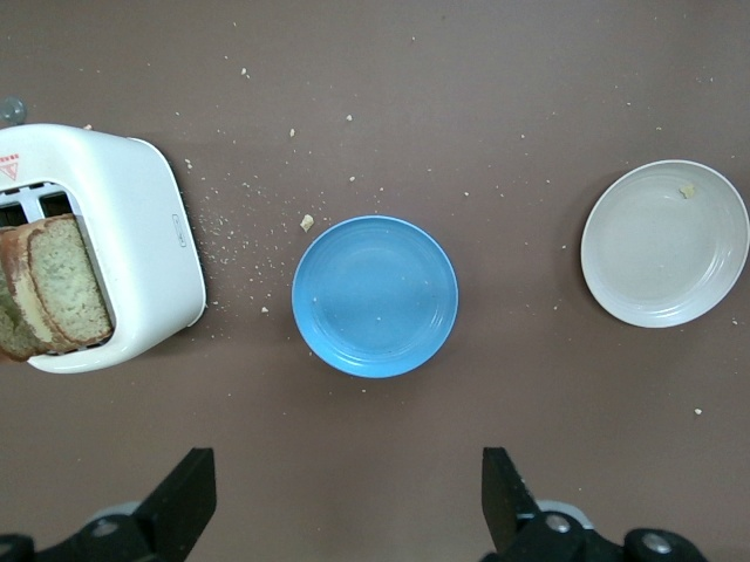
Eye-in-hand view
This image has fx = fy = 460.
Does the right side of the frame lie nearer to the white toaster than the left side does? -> no
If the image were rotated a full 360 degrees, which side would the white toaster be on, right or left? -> left
